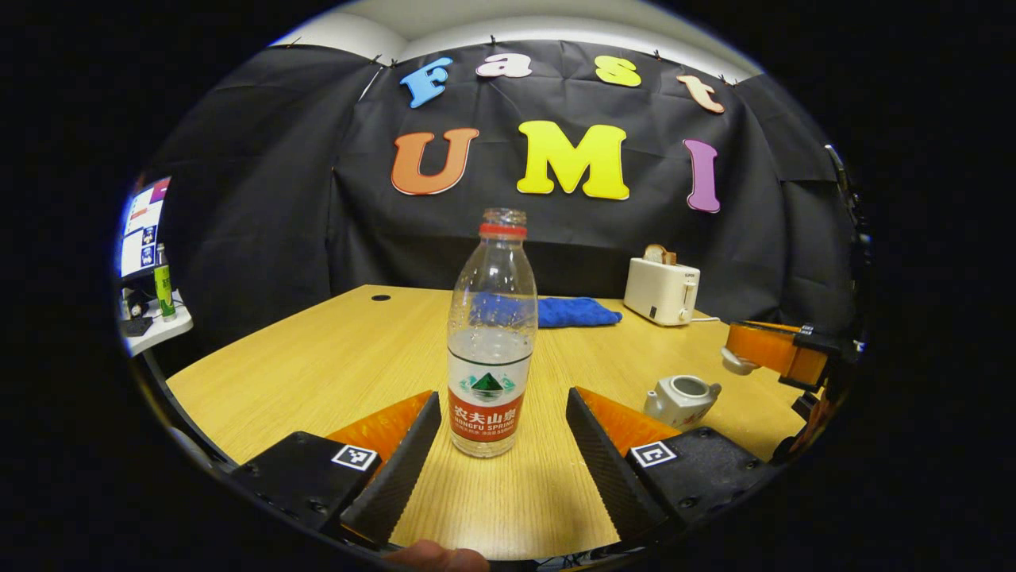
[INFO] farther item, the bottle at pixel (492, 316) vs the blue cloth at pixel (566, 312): blue cloth
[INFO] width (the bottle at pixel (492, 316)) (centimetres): 5.2
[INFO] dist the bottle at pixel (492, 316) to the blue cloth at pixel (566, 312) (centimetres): 38.2
